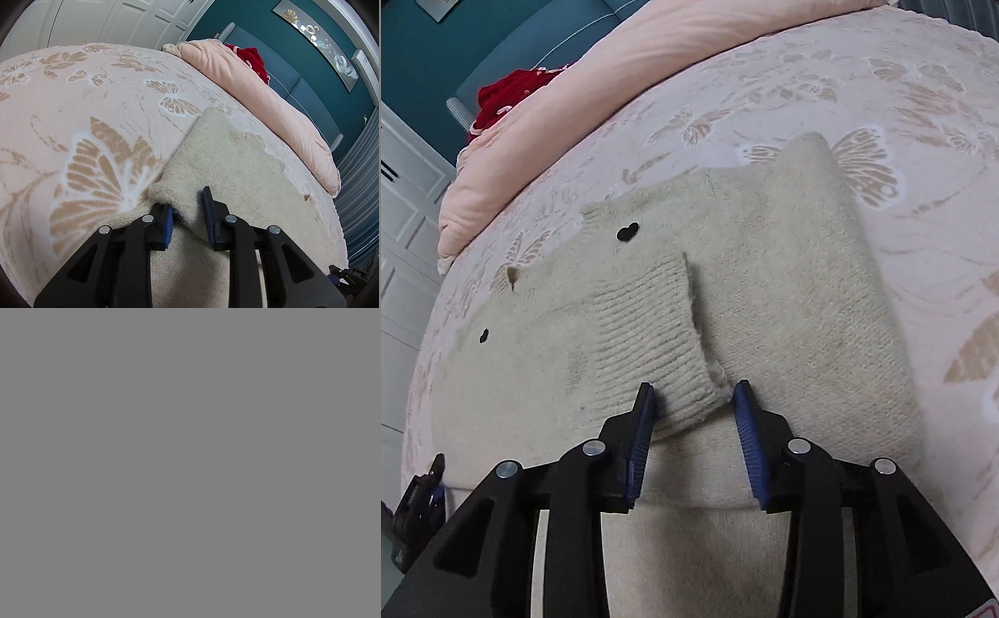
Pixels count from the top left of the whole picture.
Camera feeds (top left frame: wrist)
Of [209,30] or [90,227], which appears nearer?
[90,227]

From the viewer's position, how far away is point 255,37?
1.088 metres

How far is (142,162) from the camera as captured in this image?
122 mm

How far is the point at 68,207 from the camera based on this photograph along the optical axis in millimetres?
63

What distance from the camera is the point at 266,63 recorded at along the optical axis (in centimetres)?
116.1

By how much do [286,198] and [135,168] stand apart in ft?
0.858

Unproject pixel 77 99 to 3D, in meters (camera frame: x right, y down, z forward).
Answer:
(-0.123, -0.060, 0.117)

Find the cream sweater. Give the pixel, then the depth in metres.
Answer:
[227, 152], 0.199 metres

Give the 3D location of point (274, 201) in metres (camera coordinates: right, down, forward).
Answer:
(0.133, 0.074, 0.191)

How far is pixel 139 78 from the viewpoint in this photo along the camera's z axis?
22.9cm

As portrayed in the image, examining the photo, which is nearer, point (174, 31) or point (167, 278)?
point (167, 278)

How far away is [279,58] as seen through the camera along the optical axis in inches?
43.47

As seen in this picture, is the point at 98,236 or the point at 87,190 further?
the point at 87,190

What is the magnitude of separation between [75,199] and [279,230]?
123 mm

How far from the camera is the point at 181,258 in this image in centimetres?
8.3

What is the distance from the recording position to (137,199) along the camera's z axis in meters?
0.097

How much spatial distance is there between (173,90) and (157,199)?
0.762 ft

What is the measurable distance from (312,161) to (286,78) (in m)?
0.994
